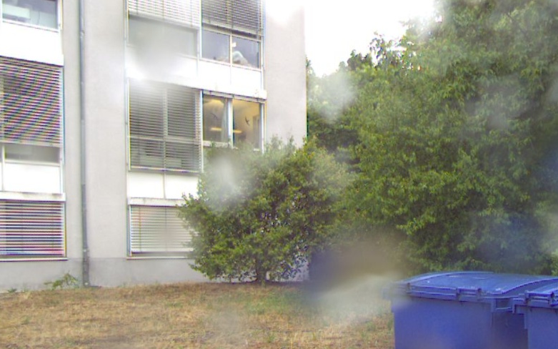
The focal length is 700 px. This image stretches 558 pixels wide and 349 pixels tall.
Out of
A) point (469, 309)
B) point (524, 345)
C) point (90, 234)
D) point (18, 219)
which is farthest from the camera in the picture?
point (90, 234)

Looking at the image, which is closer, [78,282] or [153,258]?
[78,282]

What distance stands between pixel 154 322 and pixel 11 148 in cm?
1005

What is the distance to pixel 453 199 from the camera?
9.92 m

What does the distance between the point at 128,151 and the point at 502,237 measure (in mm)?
11318

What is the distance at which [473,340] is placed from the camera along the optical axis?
4828mm

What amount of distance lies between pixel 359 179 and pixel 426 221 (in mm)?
1241

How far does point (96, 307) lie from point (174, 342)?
4.13m

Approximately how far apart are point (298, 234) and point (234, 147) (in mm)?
2488

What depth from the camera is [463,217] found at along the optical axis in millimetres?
10670

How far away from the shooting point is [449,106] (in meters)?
9.35

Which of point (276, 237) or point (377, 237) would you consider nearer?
point (377, 237)

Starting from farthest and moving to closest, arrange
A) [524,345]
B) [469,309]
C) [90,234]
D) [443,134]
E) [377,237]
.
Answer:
[90,234] → [377,237] → [443,134] → [469,309] → [524,345]

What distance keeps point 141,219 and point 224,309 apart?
9.09 meters

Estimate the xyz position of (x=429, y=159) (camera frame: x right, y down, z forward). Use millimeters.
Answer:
(2272, -203, 10642)

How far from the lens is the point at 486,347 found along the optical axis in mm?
4797

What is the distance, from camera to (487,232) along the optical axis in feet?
31.6

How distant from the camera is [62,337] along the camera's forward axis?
22.1ft

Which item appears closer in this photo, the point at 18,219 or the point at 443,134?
the point at 443,134

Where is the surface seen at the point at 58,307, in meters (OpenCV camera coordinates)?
(-3.19, 1.84, 10.10)

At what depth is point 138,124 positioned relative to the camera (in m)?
18.4

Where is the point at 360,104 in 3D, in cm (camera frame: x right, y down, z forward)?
(129, -106, 1136)

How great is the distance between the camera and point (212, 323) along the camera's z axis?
8.04 m
